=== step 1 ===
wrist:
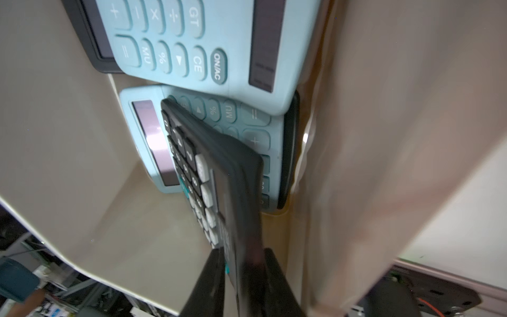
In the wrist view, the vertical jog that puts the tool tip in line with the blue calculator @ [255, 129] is 4 cm up.
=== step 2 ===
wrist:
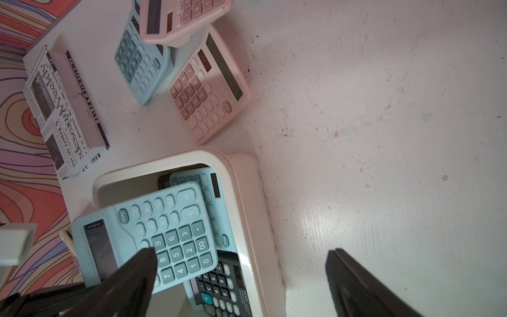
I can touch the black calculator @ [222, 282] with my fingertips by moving 4 cm to the left, 21 cm down and 11 cm forward.
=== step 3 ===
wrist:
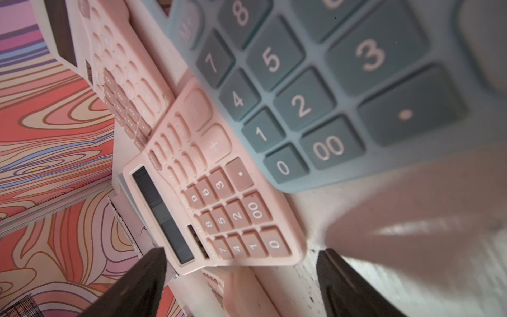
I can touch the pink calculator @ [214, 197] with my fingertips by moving 2 cm to the left, 1 cm up and 4 cm forward.
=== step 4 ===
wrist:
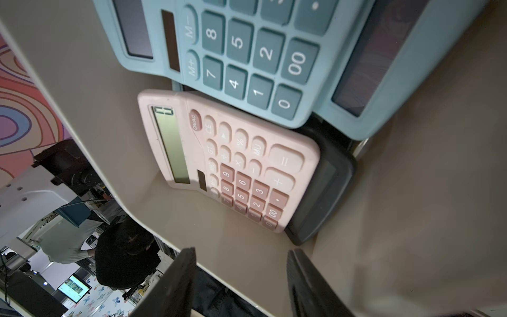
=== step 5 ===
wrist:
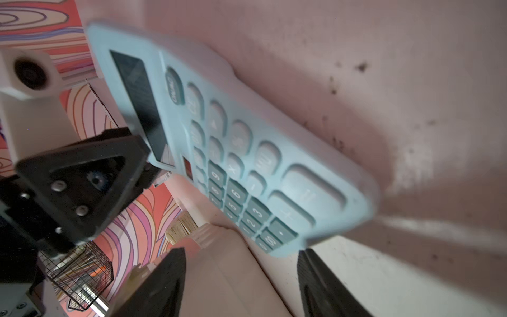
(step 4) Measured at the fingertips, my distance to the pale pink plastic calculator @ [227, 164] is 8 cm.
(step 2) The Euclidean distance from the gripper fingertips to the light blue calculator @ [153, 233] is 19 cm.
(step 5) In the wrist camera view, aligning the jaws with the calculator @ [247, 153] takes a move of 0 cm to the right and 5 cm up.
